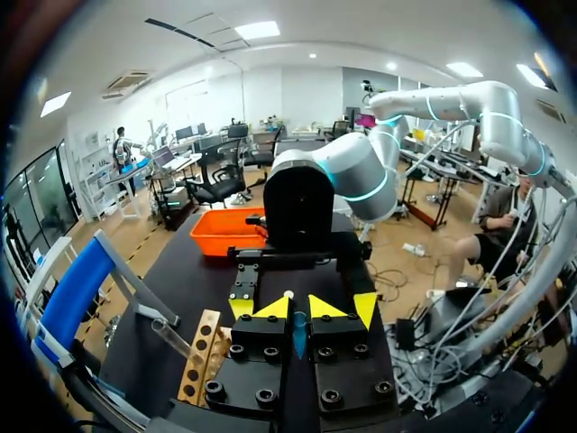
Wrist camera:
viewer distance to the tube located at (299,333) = 10 centimetres
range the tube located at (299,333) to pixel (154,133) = 341 centimetres
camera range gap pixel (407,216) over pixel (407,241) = 41 centimetres
